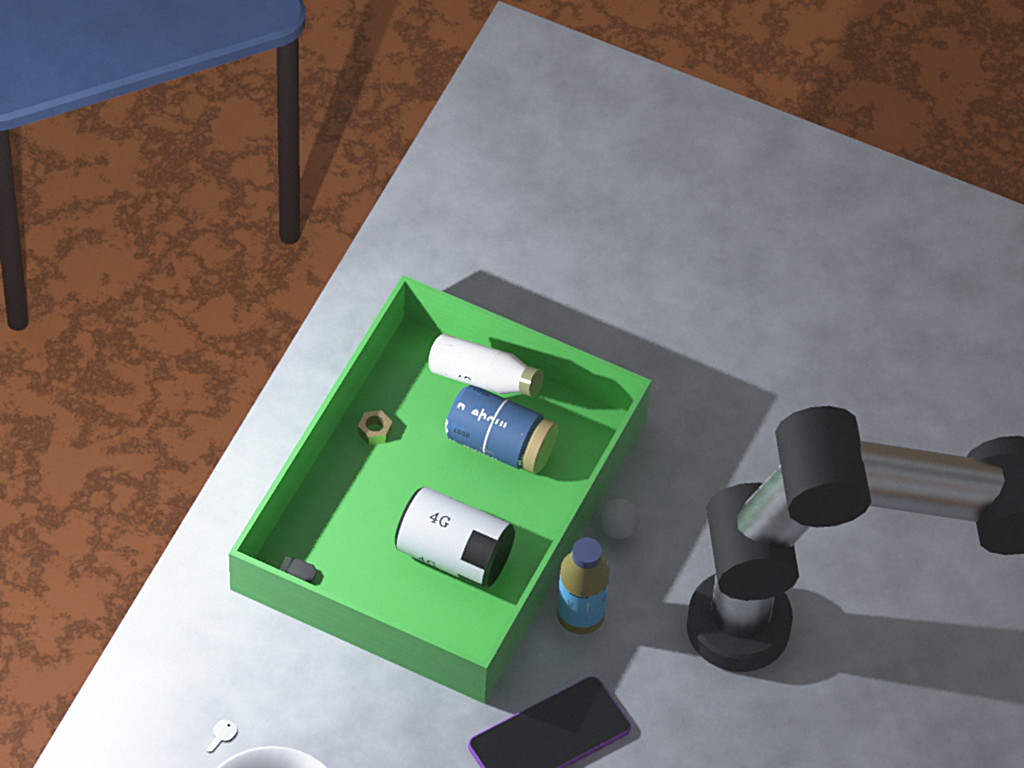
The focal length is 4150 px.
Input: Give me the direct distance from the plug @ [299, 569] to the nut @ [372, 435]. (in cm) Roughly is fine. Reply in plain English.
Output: Estimated: 18 cm.
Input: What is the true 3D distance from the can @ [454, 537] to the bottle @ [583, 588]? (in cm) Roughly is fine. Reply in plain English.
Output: Best guess: 15 cm.
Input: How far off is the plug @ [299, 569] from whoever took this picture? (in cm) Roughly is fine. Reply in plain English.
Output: Roughly 438 cm.
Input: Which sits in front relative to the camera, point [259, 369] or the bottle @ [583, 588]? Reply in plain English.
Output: The bottle @ [583, 588].
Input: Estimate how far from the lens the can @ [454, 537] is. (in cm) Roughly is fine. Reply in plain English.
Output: It's 434 cm away.
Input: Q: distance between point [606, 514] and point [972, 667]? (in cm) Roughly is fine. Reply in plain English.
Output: They're about 42 cm apart.
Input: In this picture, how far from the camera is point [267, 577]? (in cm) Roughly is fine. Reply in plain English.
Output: Maybe 432 cm.
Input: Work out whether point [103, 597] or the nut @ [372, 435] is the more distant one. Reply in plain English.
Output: That's point [103, 597].
